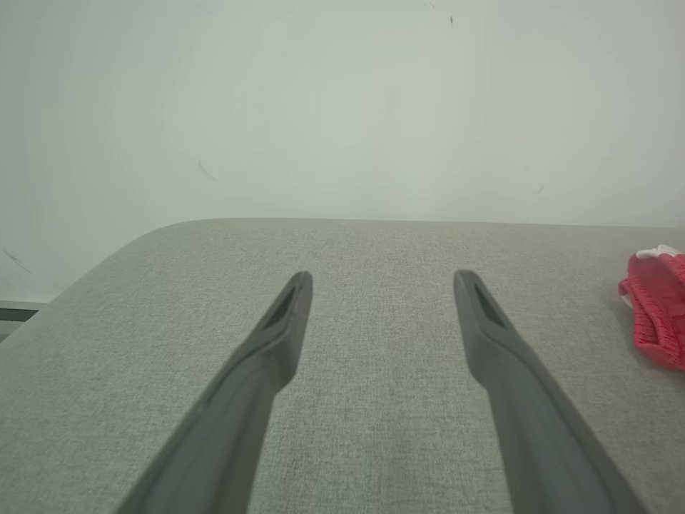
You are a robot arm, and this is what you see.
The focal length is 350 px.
Prompt: Please report the distance between the lens and the spot at (217,438).
Response: 6.1 centimetres

Prompt: Range to the spot at (585,68)?
Response: 49.8 centimetres

Prompt: The spot at (281,74) — depth?
Response: 56.0 centimetres

